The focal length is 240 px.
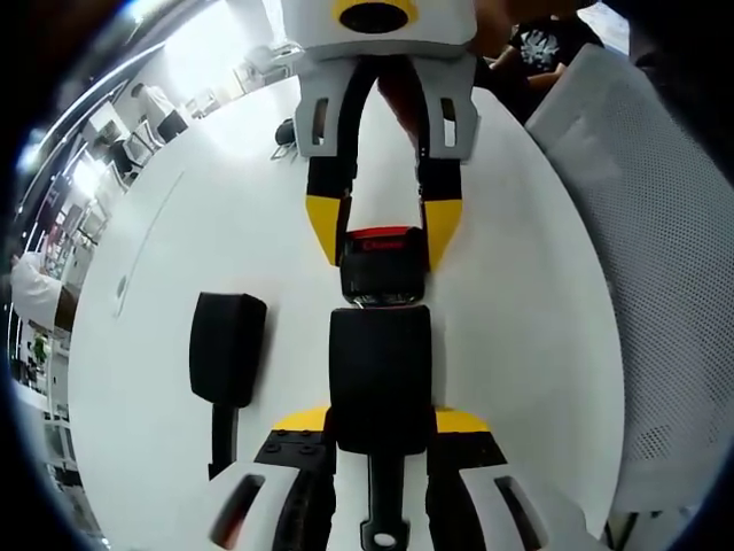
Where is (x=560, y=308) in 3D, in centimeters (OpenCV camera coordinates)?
(12.4, 1.1, 13.2)

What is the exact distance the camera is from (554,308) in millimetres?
132

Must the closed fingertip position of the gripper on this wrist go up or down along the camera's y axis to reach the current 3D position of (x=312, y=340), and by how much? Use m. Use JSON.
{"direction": "up", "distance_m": 0.028}

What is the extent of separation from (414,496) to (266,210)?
248 mm

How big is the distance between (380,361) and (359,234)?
7.8 centimetres

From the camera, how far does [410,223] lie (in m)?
0.17

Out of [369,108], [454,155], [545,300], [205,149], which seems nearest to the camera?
[454,155]

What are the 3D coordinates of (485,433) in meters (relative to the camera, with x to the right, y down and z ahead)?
(0.040, 0.052, 0.073)

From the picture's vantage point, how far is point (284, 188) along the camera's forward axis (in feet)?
0.68

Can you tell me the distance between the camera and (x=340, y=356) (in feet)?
0.35

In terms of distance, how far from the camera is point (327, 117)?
108 mm

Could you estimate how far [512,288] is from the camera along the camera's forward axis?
0.466 ft

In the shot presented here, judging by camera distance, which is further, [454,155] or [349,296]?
[349,296]

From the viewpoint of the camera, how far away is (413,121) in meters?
0.13

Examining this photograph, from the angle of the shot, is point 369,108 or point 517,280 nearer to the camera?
point 517,280

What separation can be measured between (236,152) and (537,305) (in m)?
0.40

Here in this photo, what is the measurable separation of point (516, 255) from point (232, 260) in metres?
0.23

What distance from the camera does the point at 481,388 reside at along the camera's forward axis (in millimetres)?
122

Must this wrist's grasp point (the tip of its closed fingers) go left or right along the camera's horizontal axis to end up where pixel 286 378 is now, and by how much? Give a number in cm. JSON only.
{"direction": "left", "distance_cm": 6.1}

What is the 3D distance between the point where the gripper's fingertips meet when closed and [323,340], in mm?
55

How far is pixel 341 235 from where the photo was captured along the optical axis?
0.15m

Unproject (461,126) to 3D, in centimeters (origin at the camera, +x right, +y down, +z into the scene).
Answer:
(4.4, -8.7, 10.1)

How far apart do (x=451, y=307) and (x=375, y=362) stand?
0.208 feet

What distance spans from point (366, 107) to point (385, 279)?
27.2cm

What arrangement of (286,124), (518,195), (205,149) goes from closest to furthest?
(518,195), (286,124), (205,149)

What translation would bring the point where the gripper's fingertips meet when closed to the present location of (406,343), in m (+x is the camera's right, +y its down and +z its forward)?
(0.009, -0.035, -0.009)

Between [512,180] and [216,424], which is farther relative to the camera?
[512,180]
